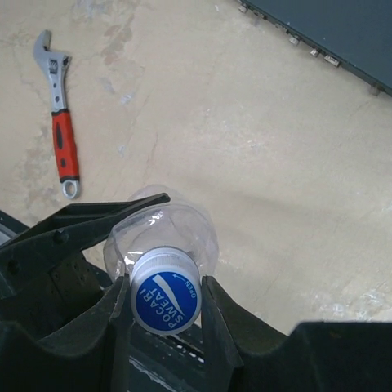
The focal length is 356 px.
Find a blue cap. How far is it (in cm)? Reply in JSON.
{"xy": [166, 303], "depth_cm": 12.6}
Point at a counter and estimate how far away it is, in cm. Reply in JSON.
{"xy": [278, 162], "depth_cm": 39.2}
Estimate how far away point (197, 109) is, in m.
0.434
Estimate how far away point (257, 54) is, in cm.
39.3
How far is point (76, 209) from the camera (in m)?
0.258
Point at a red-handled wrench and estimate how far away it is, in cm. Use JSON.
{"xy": [64, 139], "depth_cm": 52.6}
